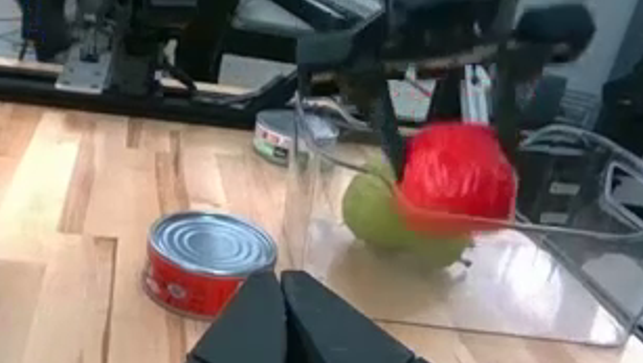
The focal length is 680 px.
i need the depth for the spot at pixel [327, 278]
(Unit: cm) 44.7 centimeters
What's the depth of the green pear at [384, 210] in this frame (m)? 0.430 meters
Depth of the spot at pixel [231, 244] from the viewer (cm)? 43.0 centimeters
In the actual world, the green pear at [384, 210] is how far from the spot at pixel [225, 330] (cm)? 35.3 centimeters
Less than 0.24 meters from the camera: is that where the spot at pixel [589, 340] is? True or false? false
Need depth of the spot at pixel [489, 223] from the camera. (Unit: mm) 413 millimeters
